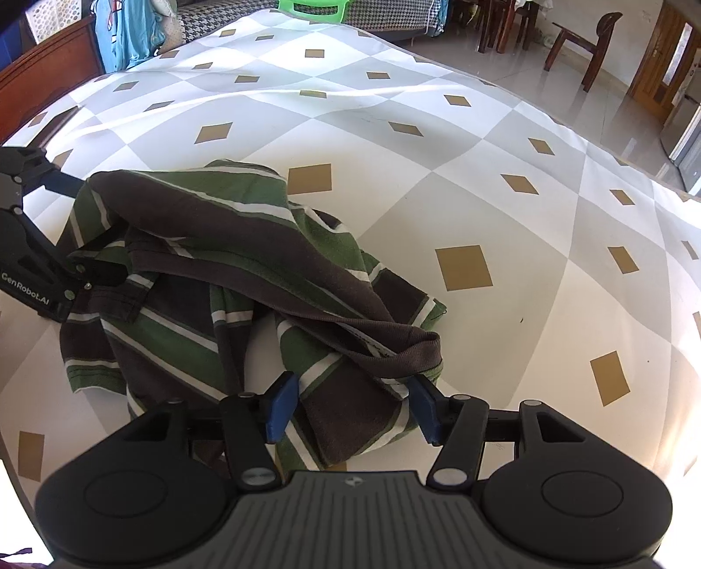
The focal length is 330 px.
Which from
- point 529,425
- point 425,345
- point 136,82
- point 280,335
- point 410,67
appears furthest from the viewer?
point 410,67

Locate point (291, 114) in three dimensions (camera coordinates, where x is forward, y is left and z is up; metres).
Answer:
(0.365, 0.079, 0.245)

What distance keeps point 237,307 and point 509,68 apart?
2224 mm

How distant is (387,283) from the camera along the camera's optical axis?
216 millimetres

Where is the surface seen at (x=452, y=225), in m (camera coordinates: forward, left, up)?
(0.276, -0.089, 0.070)

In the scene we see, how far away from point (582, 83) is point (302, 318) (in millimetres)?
2976

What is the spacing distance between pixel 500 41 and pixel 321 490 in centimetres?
262.4

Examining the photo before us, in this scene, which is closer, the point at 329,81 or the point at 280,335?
the point at 280,335

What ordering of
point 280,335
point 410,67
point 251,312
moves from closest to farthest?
point 280,335 → point 251,312 → point 410,67

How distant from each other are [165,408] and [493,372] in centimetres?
20.2

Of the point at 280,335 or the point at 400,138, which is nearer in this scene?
the point at 280,335

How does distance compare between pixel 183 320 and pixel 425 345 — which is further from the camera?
pixel 183 320

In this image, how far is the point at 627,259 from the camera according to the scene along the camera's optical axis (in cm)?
29.9

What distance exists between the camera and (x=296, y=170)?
0.30 metres

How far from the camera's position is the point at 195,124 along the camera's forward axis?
0.35 metres

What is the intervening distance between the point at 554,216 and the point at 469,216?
12.9cm

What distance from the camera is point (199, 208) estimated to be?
16.2cm

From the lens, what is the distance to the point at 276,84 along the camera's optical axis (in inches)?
18.68

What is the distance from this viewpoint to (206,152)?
0.32 meters

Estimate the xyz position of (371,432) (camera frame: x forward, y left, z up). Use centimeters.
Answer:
(16.3, -1.0, -6.8)

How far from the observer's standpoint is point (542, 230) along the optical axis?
29.1 centimetres

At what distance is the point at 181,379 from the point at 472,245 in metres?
0.25

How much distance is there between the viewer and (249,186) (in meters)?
0.17
